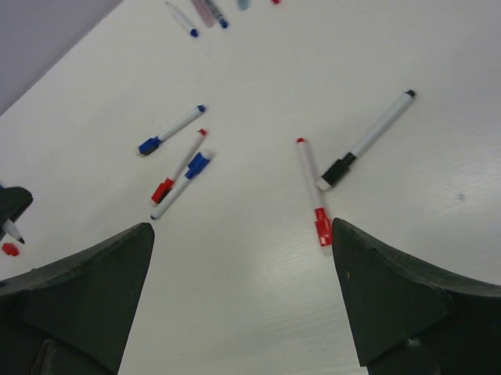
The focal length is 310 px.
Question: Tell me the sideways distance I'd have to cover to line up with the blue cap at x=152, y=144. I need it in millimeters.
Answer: 118 millimeters to the left

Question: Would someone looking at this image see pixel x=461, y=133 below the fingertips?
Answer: No

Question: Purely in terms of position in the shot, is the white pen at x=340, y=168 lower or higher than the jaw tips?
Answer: Higher

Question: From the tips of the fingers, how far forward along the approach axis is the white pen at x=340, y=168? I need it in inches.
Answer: 4.2 inches

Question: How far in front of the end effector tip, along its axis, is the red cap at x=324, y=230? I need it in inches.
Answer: 2.6 inches

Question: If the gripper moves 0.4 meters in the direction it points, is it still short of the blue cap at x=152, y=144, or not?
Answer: No

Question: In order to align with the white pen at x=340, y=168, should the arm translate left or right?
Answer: Right

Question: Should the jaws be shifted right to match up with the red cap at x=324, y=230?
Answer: Yes

